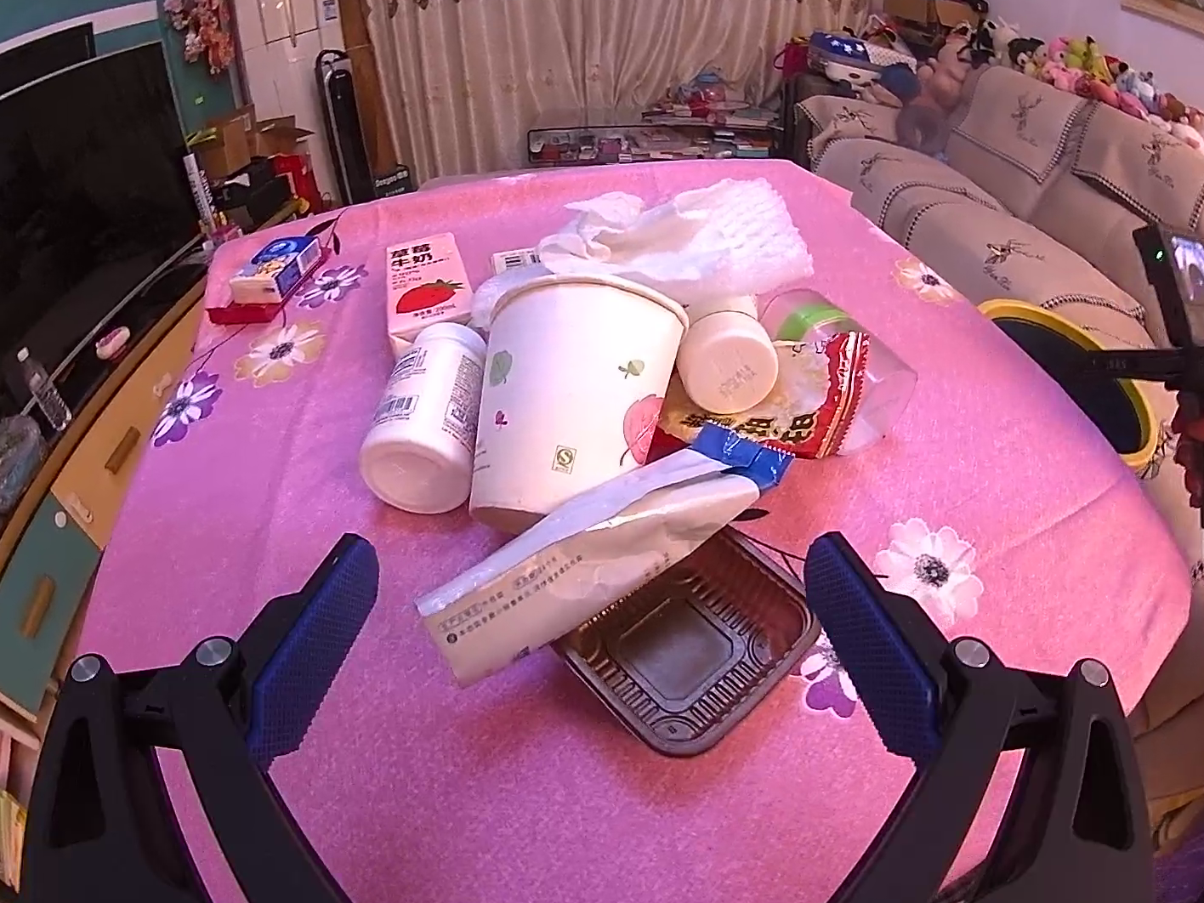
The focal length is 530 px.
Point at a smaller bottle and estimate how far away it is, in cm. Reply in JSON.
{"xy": [729, 366], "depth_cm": 20.9}
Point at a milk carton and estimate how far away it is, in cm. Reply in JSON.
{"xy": [424, 287], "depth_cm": 28.1}
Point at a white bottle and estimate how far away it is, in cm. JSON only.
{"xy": [417, 423], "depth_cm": 19.2}
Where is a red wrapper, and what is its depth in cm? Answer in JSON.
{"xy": [792, 398], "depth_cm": 20.8}
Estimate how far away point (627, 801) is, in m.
0.12
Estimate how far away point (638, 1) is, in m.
2.13
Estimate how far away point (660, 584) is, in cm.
18.4
